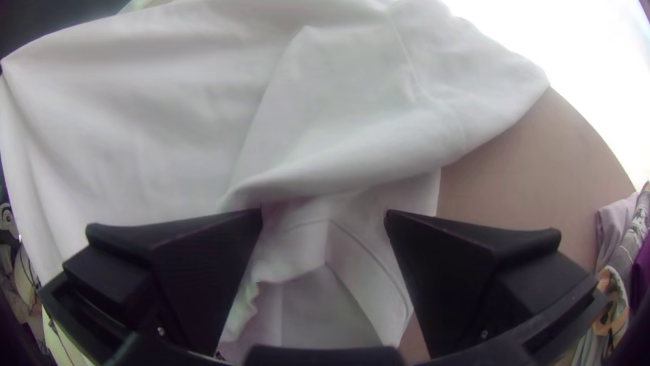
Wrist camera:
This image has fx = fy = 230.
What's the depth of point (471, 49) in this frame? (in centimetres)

approximately 15.2 centimetres

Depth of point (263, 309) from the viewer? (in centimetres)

approximately 10.4 centimetres

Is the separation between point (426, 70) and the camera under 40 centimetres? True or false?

true

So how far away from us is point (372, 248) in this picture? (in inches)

approximately 4.5 inches

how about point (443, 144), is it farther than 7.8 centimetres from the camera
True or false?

true

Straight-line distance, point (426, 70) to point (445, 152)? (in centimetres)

approximately 6.7 centimetres

